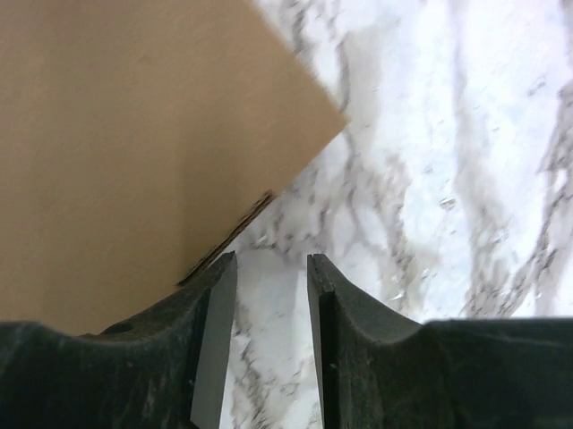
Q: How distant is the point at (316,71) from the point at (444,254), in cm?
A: ~12.4 cm
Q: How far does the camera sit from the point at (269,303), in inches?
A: ~7.1 in
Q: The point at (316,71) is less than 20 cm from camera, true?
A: yes
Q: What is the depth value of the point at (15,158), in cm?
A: ~10.9 cm
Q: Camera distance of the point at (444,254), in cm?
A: ~20.1 cm
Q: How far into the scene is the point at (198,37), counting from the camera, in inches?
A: ~4.4 in
